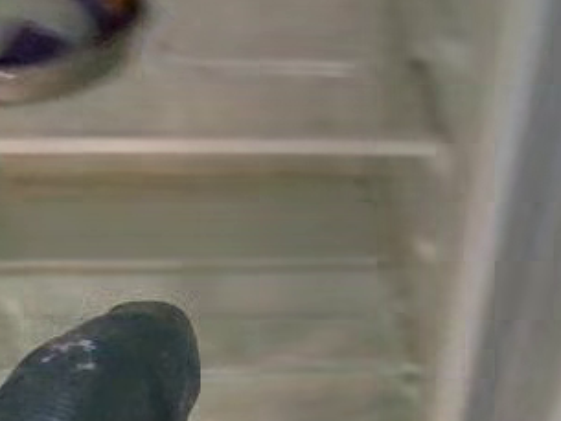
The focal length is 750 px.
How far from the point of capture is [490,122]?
0.311 meters

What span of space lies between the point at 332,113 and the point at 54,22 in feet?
0.570

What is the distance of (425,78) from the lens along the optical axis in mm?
436

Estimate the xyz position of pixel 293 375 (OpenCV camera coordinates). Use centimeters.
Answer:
(0.9, 11.8, 52.5)

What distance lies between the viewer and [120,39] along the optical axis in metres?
0.463

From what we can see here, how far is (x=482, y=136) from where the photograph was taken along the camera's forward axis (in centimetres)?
32.3

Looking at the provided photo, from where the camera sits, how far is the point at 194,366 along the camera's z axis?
10.0 cm

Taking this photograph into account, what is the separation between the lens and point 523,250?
0.302 m

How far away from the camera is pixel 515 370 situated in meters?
0.339

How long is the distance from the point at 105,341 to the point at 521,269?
0.257 metres

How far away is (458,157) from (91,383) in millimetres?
326

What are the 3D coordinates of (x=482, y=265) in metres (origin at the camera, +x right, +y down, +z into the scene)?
(0.096, 0.026, 0.348)

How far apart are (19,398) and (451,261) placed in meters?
0.347

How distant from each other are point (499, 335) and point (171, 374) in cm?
28.2

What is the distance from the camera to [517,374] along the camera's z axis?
1.112 ft

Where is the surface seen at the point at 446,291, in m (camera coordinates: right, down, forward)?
(0.094, 0.046, 0.416)

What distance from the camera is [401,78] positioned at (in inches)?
17.44
